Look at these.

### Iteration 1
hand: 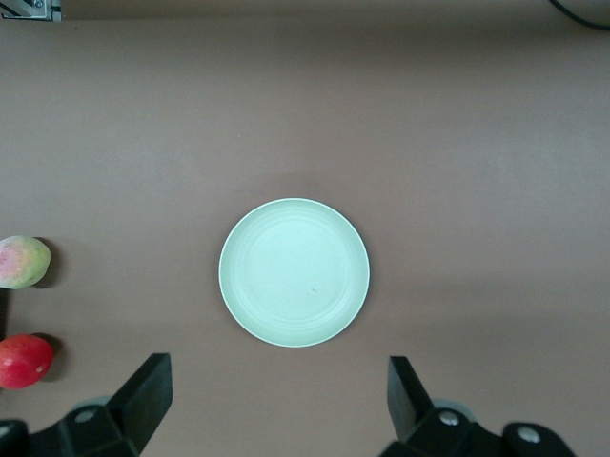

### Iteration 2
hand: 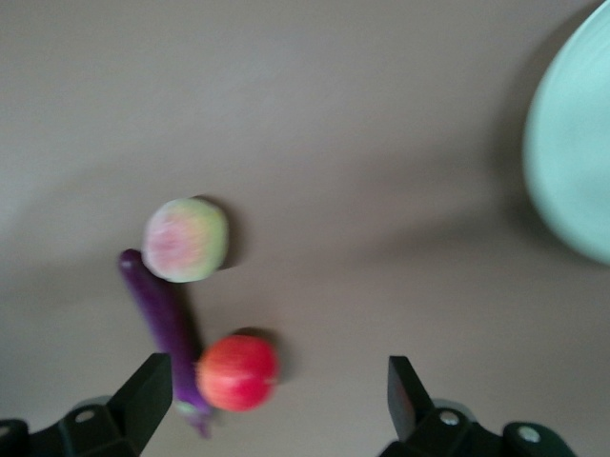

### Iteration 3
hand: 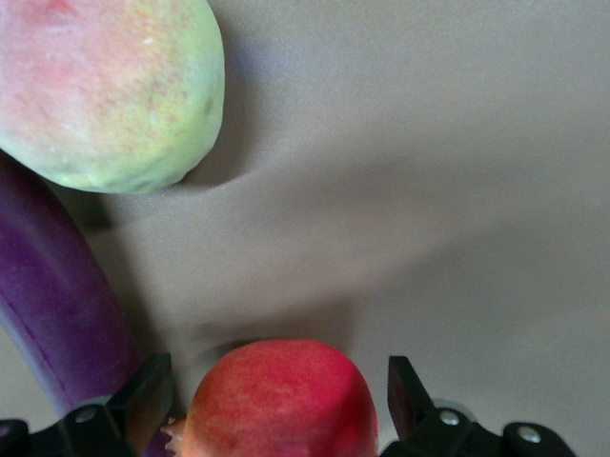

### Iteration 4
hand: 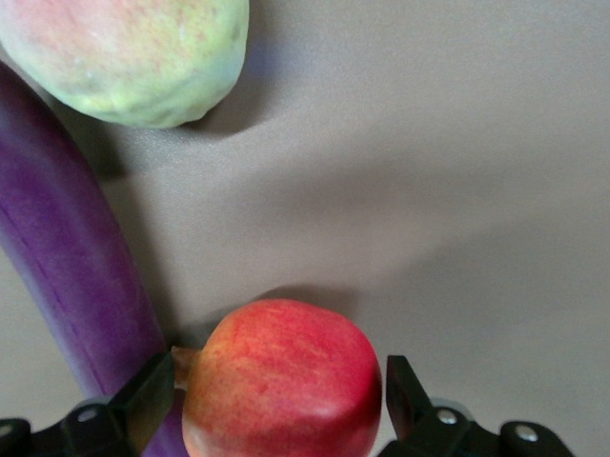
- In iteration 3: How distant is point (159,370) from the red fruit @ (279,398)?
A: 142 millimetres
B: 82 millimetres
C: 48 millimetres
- C: 48 millimetres
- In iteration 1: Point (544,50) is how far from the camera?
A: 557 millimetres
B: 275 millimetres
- A: 557 millimetres
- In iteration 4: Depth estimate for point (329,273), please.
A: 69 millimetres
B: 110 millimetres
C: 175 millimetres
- C: 175 millimetres
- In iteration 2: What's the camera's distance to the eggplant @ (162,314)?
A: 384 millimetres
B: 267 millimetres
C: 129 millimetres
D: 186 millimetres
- A: 384 millimetres
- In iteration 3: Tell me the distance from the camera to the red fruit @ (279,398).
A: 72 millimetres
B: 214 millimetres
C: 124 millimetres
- C: 124 millimetres
